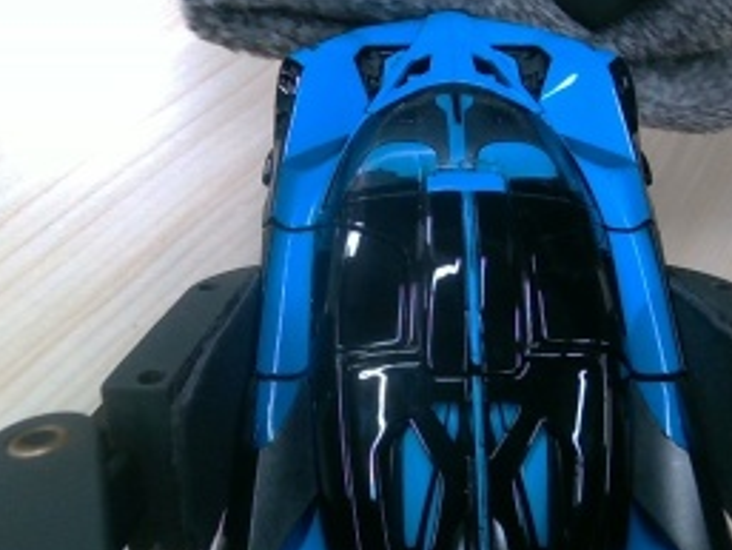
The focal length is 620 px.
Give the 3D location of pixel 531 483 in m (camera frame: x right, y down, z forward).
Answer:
(0.019, 0.024, 0.071)

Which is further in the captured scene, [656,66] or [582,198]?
[656,66]

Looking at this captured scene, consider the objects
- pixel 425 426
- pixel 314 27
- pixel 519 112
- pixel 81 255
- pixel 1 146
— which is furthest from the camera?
pixel 1 146

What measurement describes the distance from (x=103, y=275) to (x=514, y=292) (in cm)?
16.5

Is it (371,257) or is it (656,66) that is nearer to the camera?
(371,257)

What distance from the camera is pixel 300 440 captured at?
0.255ft

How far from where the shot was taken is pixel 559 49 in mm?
105

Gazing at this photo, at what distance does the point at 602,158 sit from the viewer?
0.301ft

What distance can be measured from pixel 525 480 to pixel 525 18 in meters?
0.12

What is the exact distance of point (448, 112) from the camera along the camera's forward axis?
9.6cm

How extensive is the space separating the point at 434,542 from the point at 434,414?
0.01m

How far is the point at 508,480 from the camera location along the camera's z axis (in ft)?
0.23

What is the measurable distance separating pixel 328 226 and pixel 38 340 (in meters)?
0.15

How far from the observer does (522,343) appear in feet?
0.26

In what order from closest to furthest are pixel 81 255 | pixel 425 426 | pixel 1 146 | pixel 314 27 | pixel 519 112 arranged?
1. pixel 425 426
2. pixel 519 112
3. pixel 314 27
4. pixel 81 255
5. pixel 1 146

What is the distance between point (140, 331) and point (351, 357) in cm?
13.5

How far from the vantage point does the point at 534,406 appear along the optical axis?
7.4 cm

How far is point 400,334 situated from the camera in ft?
0.26

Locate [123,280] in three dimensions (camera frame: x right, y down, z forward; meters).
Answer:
(-0.078, 0.002, 0.206)

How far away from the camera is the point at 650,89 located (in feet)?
0.51

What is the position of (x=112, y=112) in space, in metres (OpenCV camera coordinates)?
(-0.098, -0.063, 0.244)

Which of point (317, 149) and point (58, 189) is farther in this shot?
point (58, 189)

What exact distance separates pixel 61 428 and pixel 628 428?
0.213 feet
